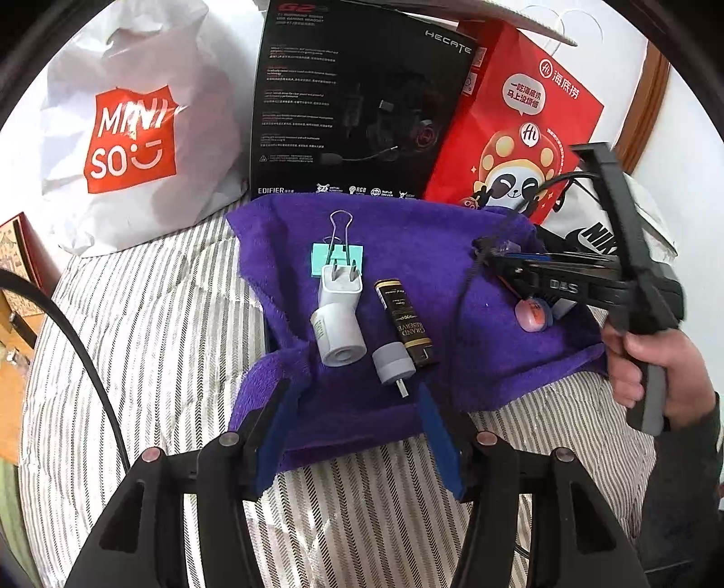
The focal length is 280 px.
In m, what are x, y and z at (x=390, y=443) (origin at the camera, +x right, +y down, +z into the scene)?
(0.020, 0.080, 0.157)

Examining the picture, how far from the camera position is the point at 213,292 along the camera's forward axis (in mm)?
199

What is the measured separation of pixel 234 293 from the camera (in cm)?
20.2

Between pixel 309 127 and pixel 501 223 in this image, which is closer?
pixel 309 127

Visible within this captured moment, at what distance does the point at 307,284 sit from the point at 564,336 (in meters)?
0.27

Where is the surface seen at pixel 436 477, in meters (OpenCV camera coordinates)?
(0.050, 0.103, 0.148)

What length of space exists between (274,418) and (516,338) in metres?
0.23

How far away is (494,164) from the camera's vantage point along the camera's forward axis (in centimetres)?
27.2

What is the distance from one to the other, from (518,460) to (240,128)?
30.9cm

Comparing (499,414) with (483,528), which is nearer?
(483,528)

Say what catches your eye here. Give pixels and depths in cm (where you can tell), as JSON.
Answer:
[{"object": "purple towel", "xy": [421, 235], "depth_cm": 28.3}, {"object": "black-gold tube", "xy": [405, 324], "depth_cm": 19.8}, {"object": "white Miniso bag", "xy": [131, 136]}, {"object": "small grey USB adapter", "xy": [394, 364], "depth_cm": 16.4}, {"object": "red panda bag", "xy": [516, 136], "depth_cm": 24.2}, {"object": "teal binder clip", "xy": [337, 258]}]

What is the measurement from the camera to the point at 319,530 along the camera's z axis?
11.8 cm

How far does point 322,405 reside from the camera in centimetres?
15.8

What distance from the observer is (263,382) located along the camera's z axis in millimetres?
127

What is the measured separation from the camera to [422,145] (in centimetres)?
26.1

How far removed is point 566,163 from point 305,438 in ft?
1.50

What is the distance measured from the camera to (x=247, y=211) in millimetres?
210

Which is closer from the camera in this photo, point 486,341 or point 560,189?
point 486,341
